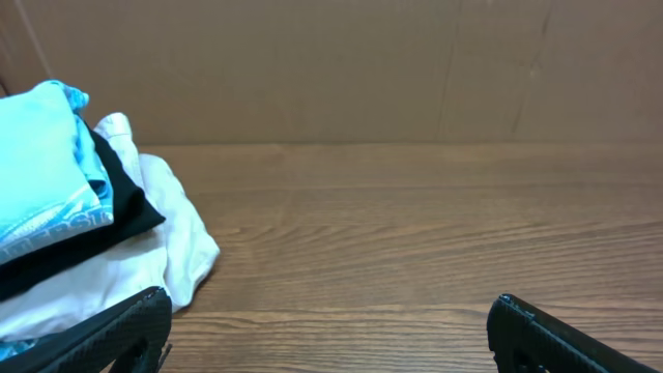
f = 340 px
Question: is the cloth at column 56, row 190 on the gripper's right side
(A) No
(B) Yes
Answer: A

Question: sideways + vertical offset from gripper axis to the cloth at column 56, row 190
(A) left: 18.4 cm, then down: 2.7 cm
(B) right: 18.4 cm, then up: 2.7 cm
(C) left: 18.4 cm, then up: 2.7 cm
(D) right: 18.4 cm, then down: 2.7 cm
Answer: A

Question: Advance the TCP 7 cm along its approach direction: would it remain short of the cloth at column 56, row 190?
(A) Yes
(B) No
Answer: A

